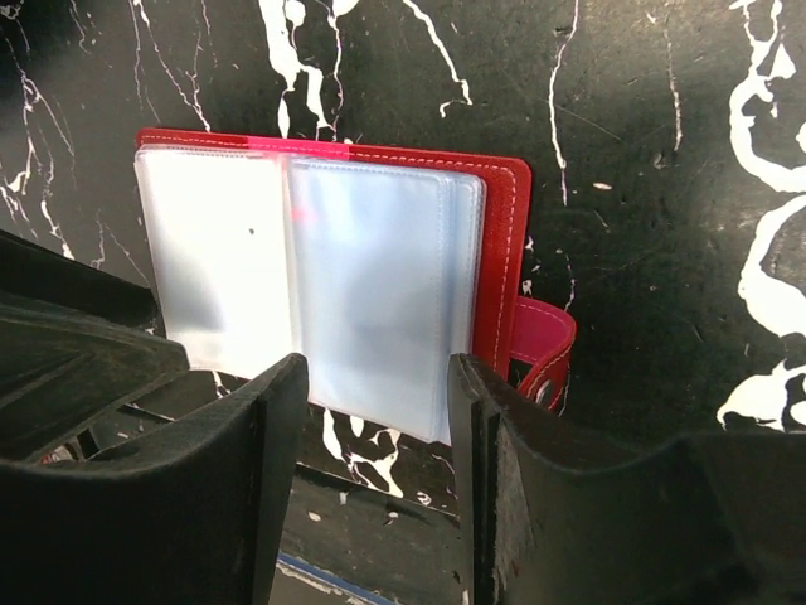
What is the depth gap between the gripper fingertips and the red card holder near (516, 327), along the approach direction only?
about 0.3 in
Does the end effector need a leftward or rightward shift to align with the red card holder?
right
